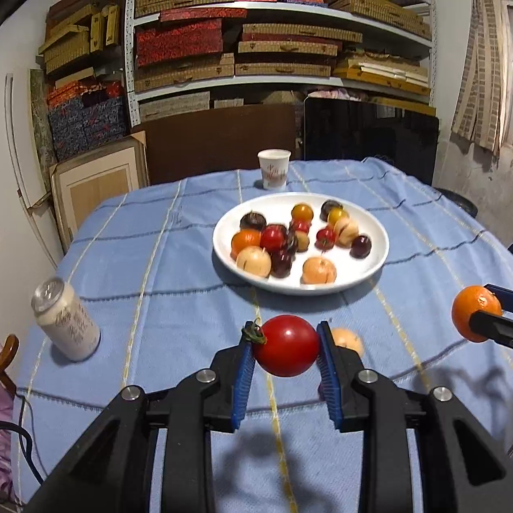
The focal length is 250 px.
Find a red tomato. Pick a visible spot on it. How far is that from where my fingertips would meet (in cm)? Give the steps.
Where the fingertips would meet: pixel (285, 333), depth ≈ 13.1 cm
Red tomato: pixel (285, 344), depth ≈ 9.9 cm
Ahead = object depth − fingertip depth = 9.9 − 13.1 = -3.2 cm
Right of the fingertips ≈ 0.0 cm
Down from the fingertips ≈ -0.3 cm
Straight-line distance = √(ahead² + right² + down²) = √((-3.2)² + 0.0² + (-0.3)²) = 3.2 cm
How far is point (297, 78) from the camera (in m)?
1.090
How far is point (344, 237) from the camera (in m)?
0.360
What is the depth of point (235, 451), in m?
0.168
